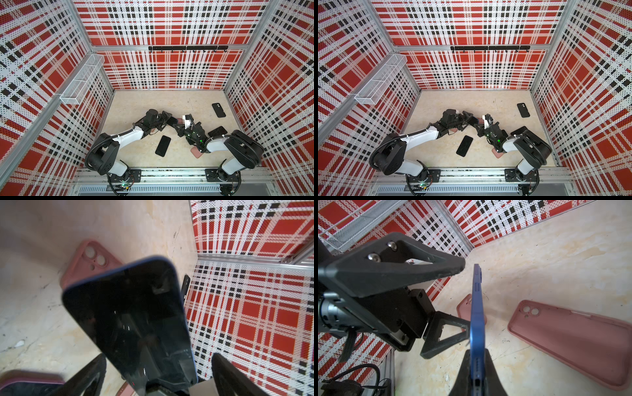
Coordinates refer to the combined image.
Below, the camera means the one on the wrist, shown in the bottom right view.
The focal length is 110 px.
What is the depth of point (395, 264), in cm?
7.8
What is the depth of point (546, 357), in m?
0.163
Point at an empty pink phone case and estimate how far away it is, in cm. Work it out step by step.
Pixel: (572, 338)
Endpoints: (563, 363), (589, 312)
Size in pixels = √((589 - 563)² + (363 - 312)²) = 57 px
Actual size ≈ 8.0 cm
Distance = focal length · actual size / size in pixels = 110 · 8.0 / 57 = 15.4 cm
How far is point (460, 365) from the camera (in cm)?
25.1
